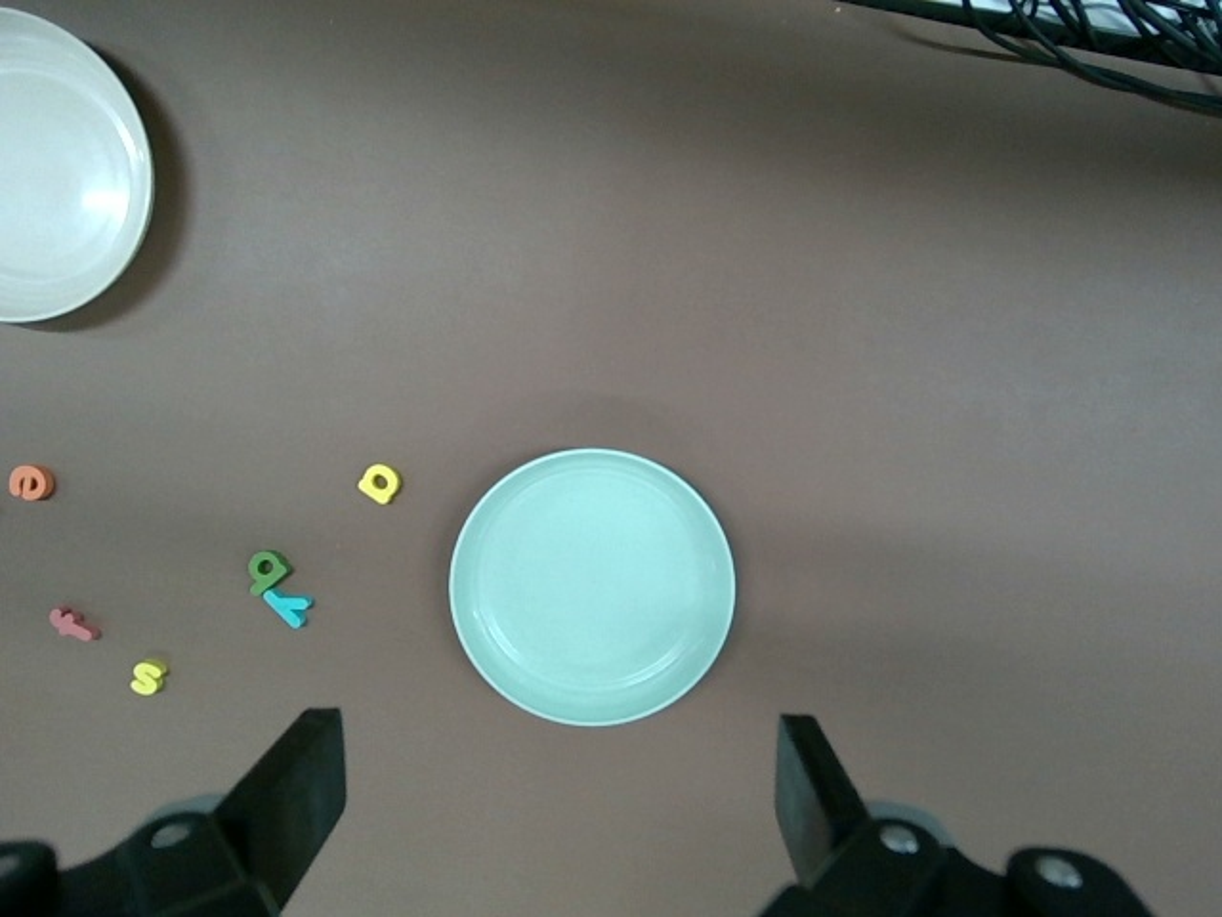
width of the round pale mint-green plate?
approx. 200 millimetres
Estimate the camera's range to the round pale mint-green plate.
approx. 536 millimetres
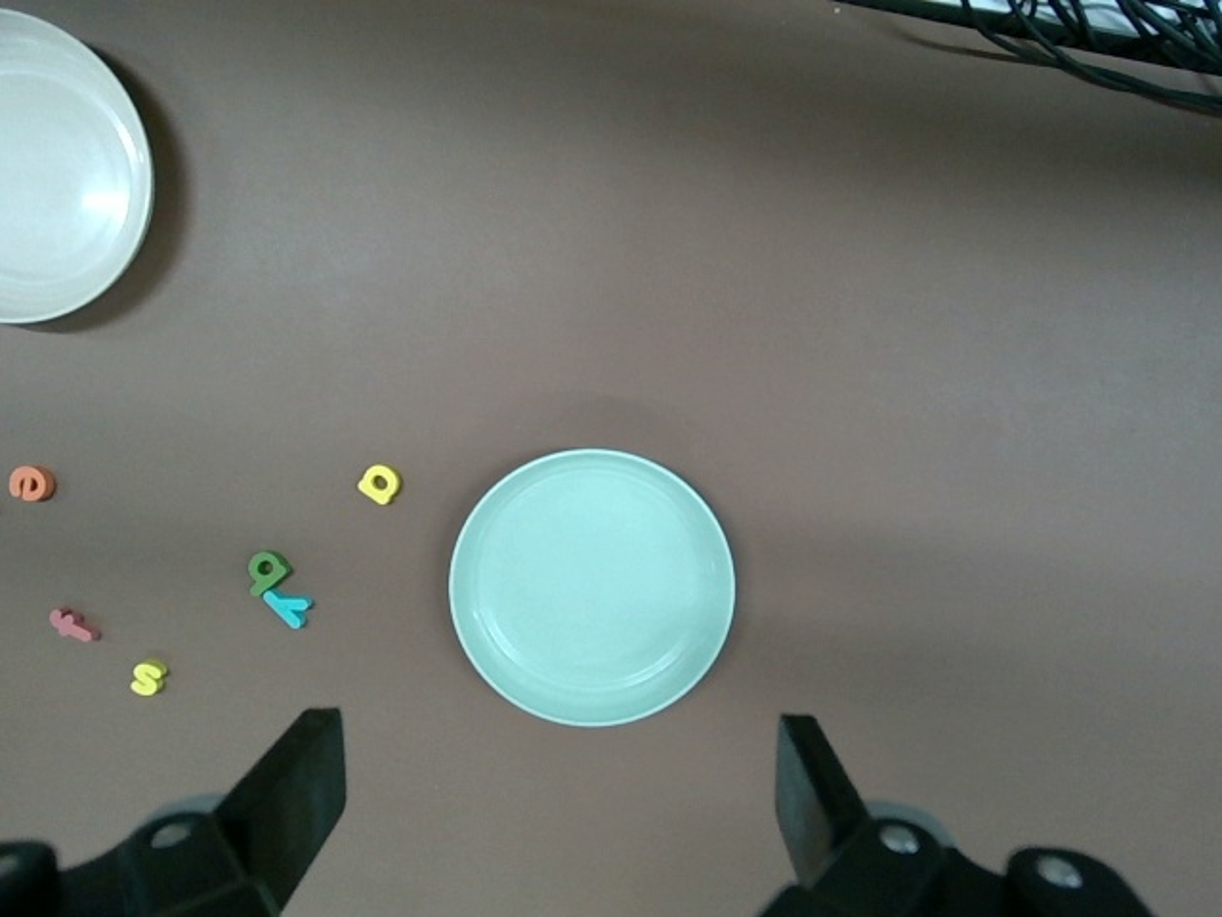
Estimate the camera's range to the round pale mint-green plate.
approx. 536 millimetres
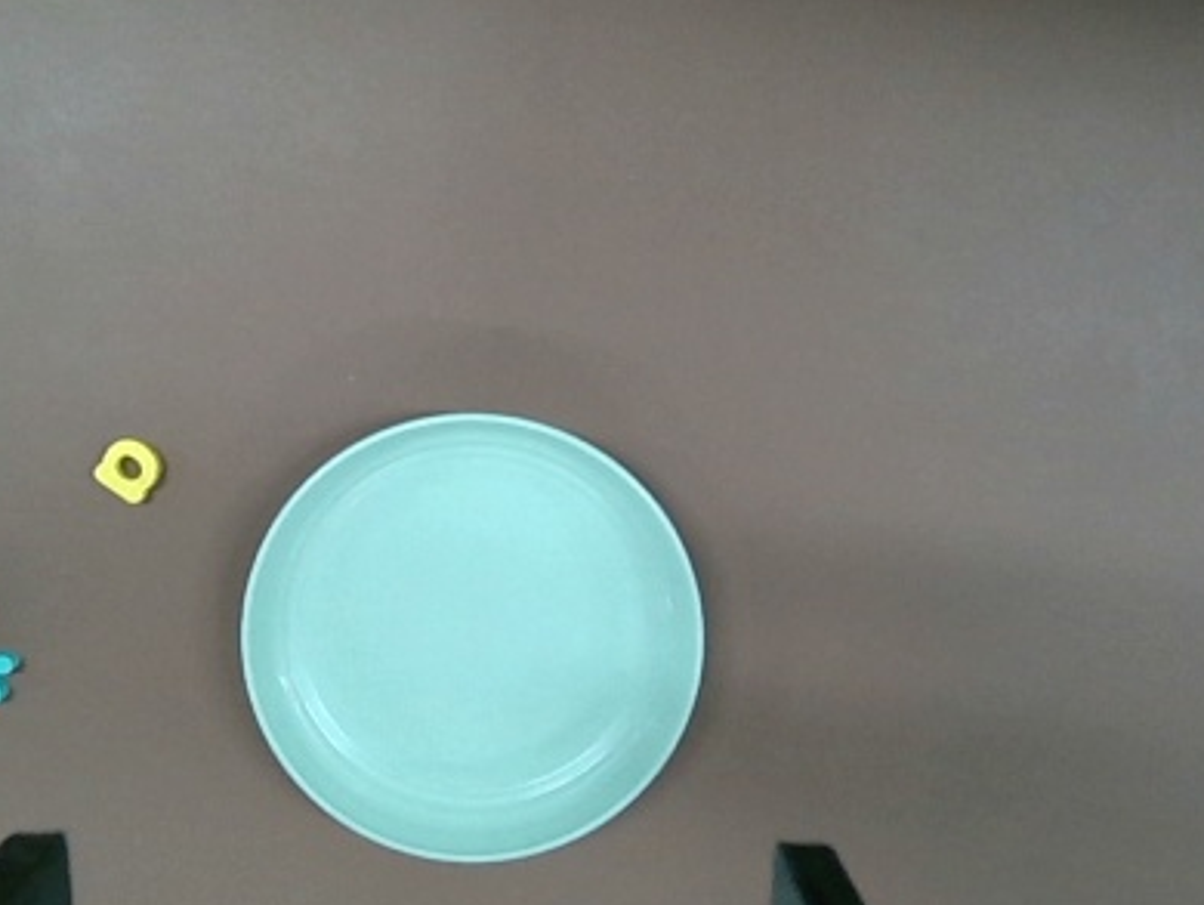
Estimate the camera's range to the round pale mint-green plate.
approx. 536 millimetres
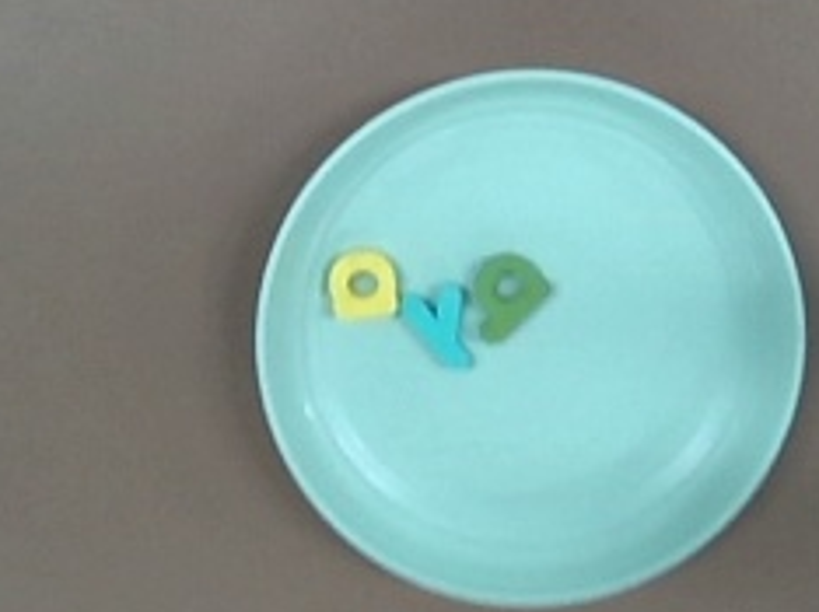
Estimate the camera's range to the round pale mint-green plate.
approx. 523 millimetres
